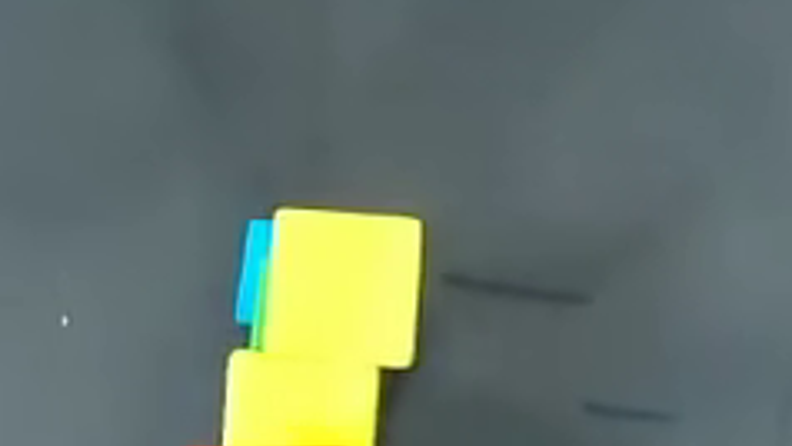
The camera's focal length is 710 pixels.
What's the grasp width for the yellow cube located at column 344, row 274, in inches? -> Roughly 1.2 inches
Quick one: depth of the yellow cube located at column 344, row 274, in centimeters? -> Roughly 13.8 centimeters
